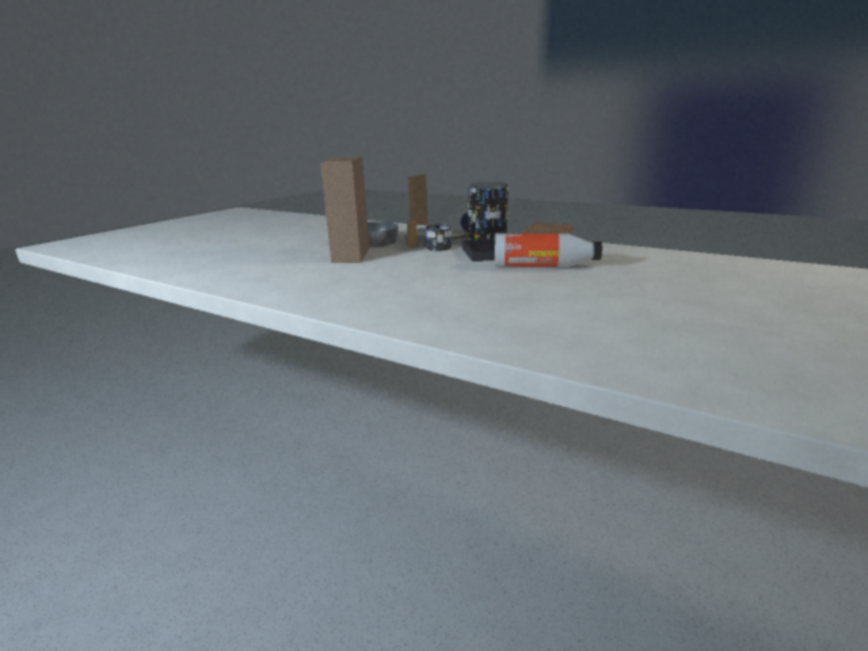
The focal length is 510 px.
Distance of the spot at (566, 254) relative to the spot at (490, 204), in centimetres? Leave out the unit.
21.0
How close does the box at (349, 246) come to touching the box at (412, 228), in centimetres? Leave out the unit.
7.2
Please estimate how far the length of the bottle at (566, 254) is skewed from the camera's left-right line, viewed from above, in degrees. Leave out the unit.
7
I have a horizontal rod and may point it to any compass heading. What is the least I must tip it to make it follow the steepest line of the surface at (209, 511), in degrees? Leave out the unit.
0
